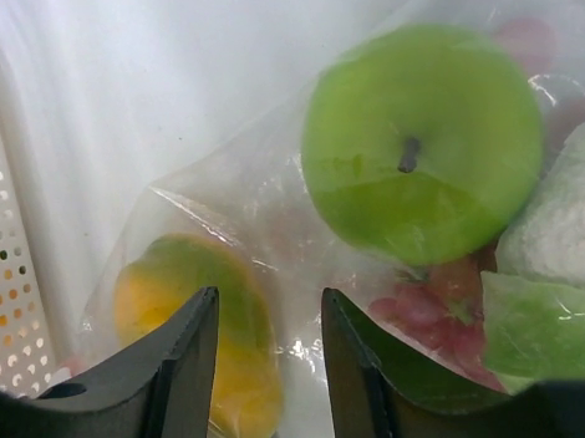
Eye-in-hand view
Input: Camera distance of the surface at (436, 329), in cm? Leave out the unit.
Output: 19
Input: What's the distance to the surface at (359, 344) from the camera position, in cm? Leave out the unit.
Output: 10
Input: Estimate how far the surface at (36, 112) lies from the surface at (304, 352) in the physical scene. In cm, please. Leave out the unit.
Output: 20
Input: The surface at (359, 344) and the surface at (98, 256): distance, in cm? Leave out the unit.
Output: 22
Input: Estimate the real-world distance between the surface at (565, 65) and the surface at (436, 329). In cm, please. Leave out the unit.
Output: 11
